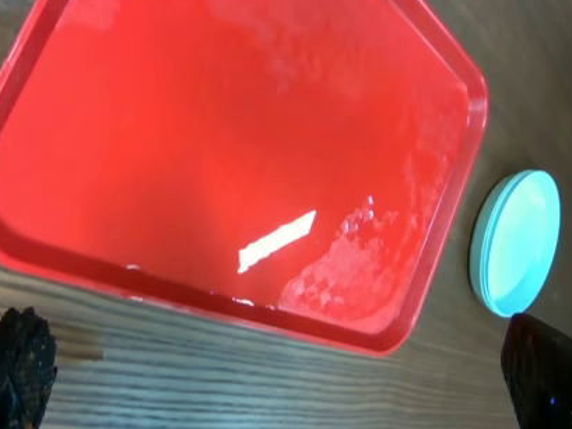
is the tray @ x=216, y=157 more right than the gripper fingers No.
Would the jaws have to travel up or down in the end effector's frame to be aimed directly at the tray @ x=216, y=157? Down.
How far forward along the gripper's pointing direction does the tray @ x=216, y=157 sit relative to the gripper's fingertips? 20.5 centimetres.
